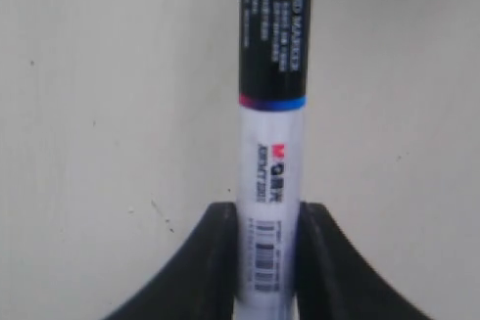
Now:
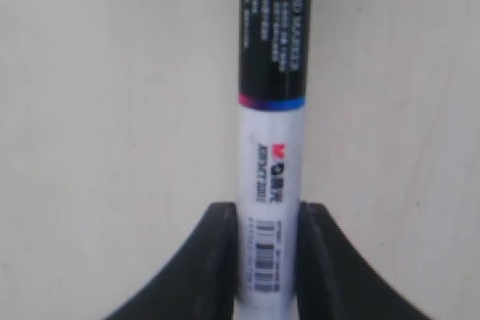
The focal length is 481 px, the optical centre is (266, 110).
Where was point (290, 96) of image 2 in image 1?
moved
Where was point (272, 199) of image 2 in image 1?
moved
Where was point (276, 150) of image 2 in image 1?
moved
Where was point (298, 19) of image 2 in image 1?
moved
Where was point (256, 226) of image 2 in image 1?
moved
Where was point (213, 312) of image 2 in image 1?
on the gripper
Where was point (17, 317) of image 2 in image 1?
out of view
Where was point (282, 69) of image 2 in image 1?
moved
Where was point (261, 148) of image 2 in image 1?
moved
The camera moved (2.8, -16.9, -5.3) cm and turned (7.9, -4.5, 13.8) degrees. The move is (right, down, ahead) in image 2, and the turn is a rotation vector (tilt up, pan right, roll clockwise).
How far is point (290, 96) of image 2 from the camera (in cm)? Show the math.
Same point in image 1: it moved, so can't triangulate
Depth by eye ~ 9.2 cm
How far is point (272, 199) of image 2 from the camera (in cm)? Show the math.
Same point in image 1: it moved, so can't triangulate
Depth by eye ~ 9.8 cm
